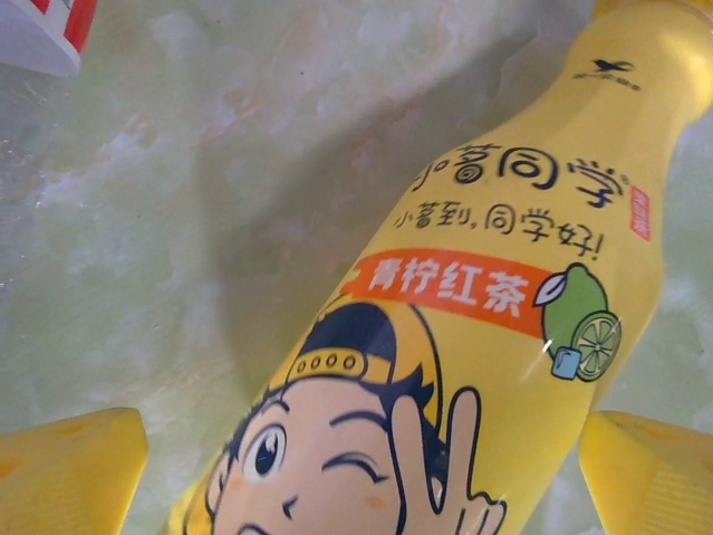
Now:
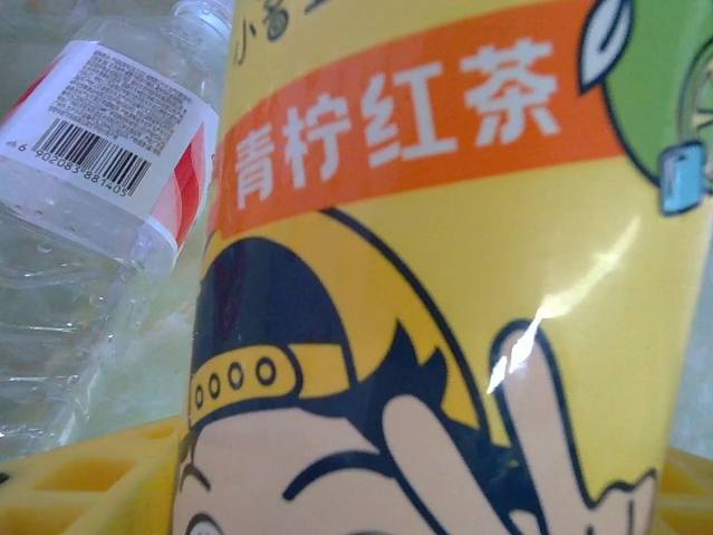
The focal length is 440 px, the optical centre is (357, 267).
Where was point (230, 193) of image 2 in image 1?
moved
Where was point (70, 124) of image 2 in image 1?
out of view
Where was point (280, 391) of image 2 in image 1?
moved
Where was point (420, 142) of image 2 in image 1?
moved
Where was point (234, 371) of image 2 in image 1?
moved
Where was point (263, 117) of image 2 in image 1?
moved
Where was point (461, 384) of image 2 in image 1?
moved
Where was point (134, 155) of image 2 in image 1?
out of view
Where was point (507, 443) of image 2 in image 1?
moved
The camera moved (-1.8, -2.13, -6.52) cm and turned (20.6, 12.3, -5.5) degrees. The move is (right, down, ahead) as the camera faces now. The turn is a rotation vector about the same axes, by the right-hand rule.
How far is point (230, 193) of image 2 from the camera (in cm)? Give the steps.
Match in image 1: it moved, so can't triangulate
Depth ≈ 6.9 cm
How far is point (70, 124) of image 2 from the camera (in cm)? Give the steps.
Match in image 1: out of view, so can't triangulate
Depth ≈ 12.9 cm
